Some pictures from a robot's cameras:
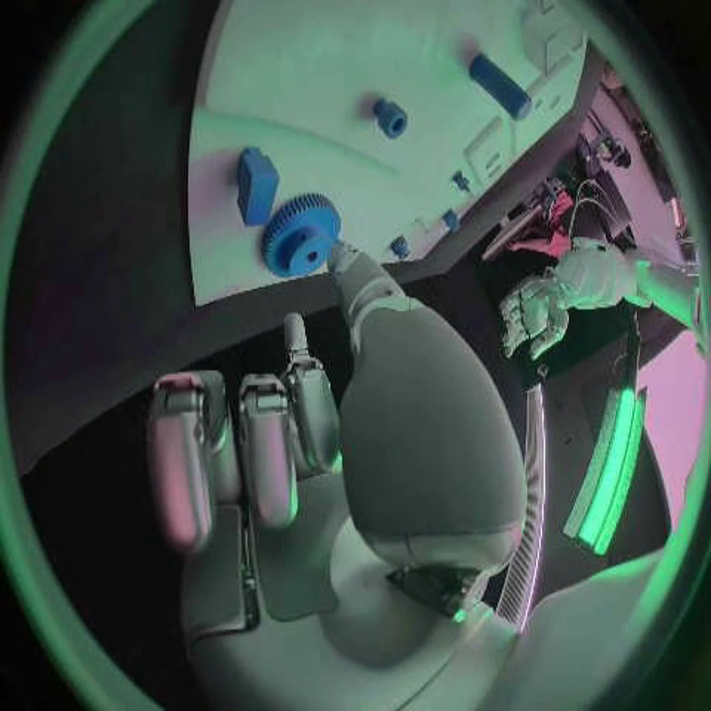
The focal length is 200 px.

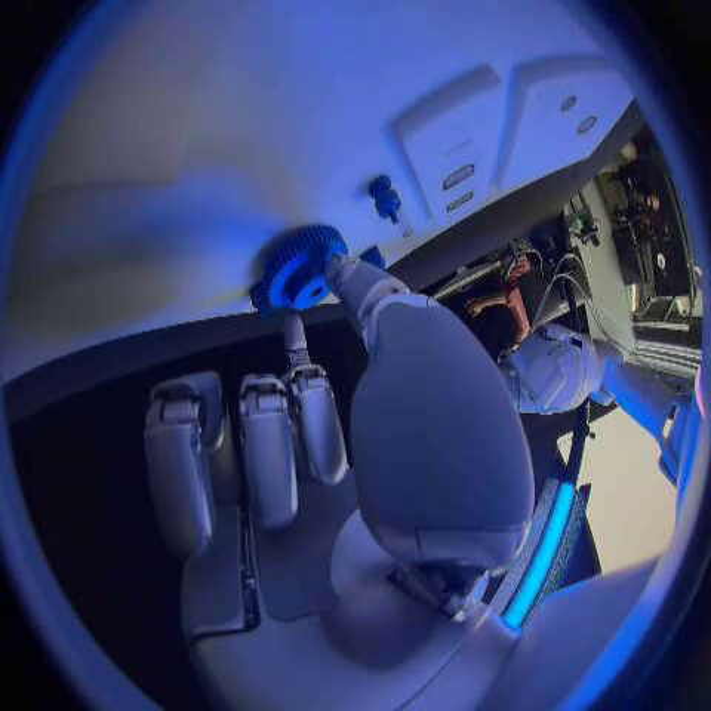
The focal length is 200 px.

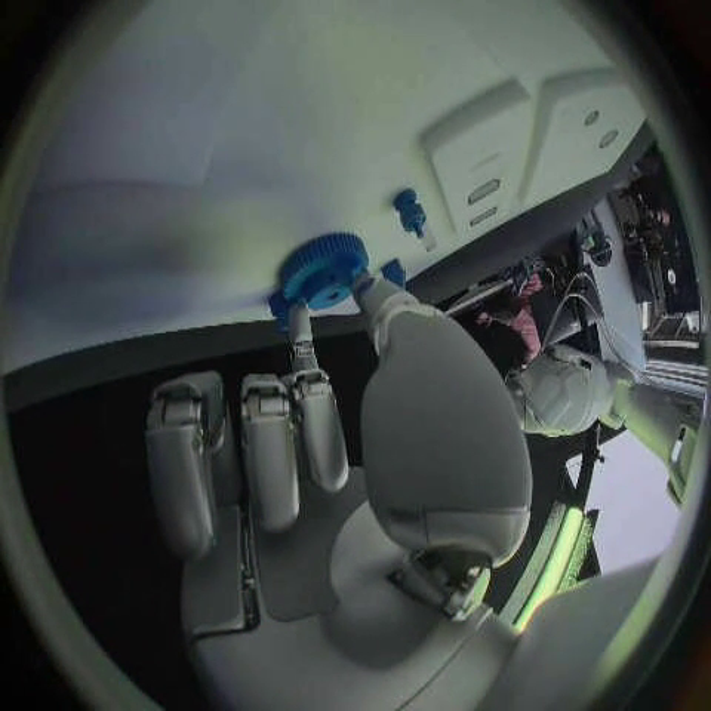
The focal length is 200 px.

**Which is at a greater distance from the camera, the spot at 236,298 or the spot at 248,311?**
spot at 248,311

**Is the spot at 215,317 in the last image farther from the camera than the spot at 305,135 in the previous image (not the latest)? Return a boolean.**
True

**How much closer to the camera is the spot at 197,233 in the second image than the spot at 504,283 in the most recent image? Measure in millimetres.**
1000

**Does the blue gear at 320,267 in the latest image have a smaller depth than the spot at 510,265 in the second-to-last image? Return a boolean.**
True

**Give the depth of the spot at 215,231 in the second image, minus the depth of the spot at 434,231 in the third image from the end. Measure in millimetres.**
-219

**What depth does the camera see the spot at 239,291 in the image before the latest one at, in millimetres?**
133

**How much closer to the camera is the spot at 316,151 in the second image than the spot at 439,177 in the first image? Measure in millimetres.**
102

